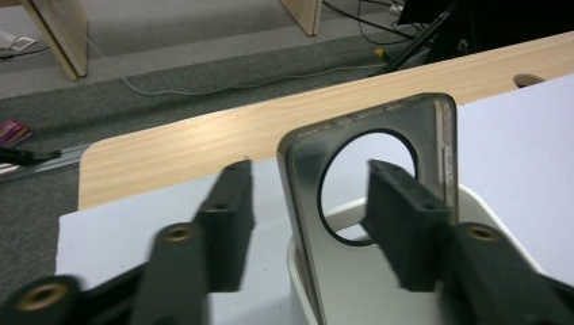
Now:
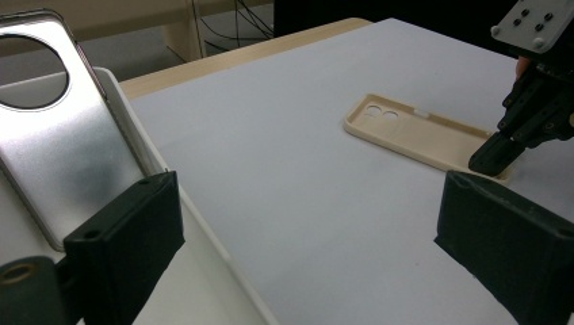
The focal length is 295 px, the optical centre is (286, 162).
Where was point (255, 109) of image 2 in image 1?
[524, 195]
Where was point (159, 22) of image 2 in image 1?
out of view
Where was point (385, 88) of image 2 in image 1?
out of view
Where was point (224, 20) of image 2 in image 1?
out of view
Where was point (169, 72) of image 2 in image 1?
[367, 87]
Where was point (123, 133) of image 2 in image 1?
hidden
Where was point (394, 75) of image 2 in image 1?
out of view
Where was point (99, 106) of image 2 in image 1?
hidden
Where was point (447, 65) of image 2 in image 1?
out of view
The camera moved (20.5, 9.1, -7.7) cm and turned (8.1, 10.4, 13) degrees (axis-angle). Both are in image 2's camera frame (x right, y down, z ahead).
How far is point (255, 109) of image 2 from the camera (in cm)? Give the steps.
Match in image 1: (524, 195)
Lens distortion: small
With the camera's turn undone = (524, 195) rotated by (-8.1, -10.4, -13) degrees = (454, 188)
Disparity in x = 454 - 255 = 199 px
Pixels from centre = 454 - 286 = 168 px
Depth = (focal length × move right - pixels from centre × move ahead) / disparity = (295 × 20.5 - 168 × (-7.7)) / 199 = (6047.5 - (-1293.6)) / 199 = 7341.1 / 199 = 36.9 cm
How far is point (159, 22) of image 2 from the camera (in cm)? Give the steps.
Match in image 1: out of view, so can't triangulate
Estimated depth ≈ 151.2 cm
